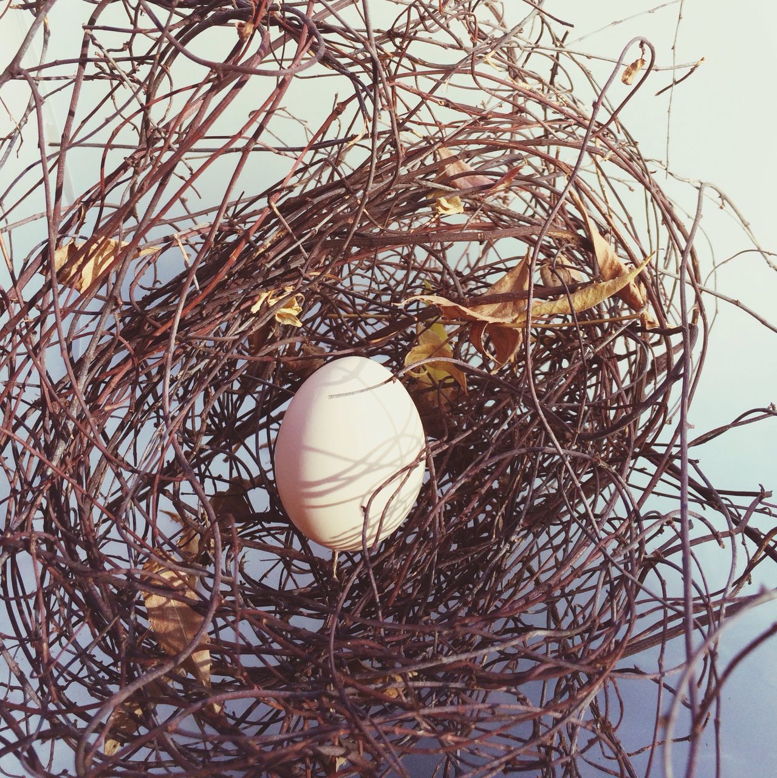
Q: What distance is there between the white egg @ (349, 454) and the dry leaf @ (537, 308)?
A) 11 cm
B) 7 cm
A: B
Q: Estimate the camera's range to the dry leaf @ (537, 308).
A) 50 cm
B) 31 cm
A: B
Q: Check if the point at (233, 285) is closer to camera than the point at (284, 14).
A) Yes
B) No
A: B
